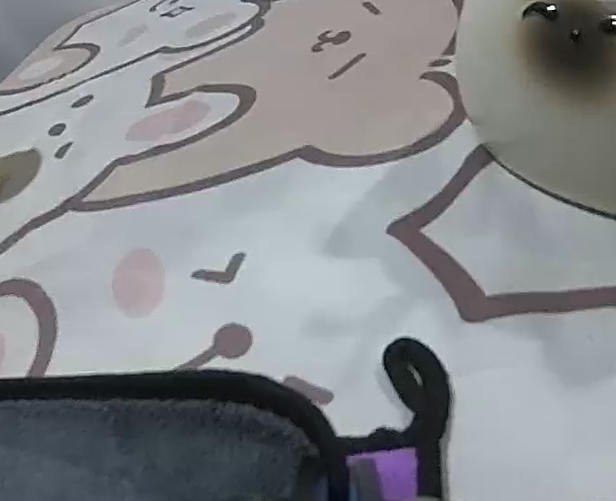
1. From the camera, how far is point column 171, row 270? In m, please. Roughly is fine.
~0.32 metres
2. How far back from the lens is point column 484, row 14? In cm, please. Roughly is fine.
~28 centimetres
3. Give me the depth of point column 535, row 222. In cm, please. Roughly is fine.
~27 centimetres
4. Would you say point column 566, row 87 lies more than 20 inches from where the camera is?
No
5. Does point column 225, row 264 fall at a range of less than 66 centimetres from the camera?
Yes
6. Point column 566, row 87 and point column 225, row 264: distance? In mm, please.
~168 millimetres
